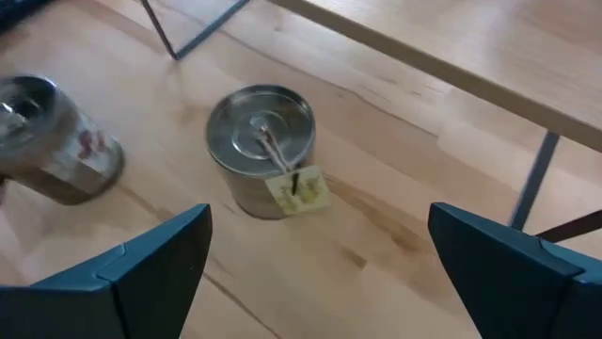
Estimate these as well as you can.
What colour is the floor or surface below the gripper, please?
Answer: Light wood brown
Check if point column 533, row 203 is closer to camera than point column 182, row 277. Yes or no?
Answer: no
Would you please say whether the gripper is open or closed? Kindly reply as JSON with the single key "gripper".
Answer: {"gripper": "open"}
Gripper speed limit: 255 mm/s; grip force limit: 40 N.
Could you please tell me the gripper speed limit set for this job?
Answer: 255 mm/s
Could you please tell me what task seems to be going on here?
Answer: Picking up a metal container
